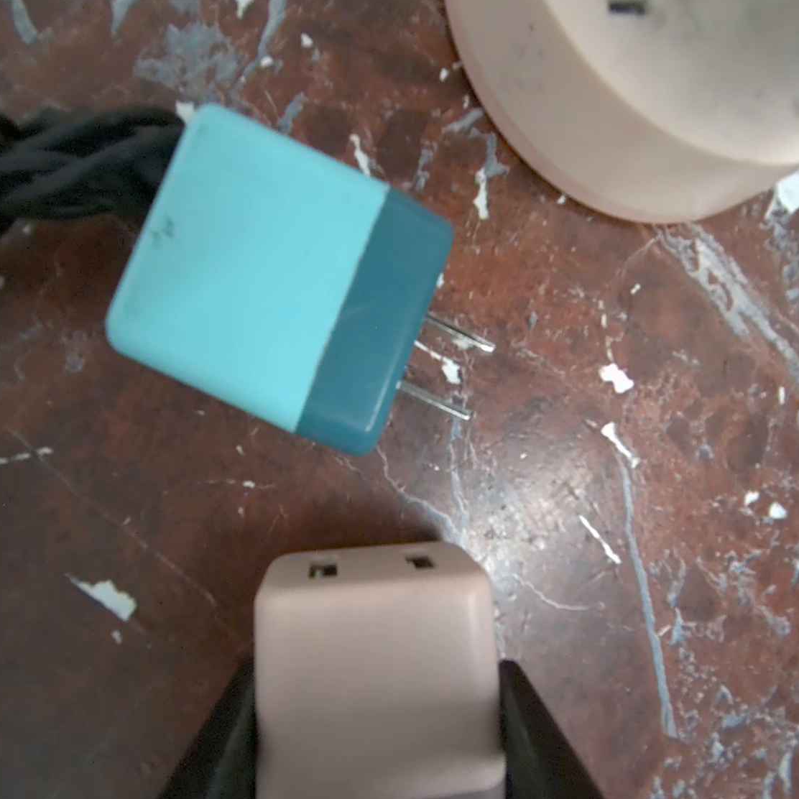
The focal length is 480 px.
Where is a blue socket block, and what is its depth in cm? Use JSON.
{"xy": [285, 265], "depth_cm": 7.5}
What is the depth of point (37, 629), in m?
0.093
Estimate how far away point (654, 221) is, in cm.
11.2
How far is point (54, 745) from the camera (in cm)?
9.3
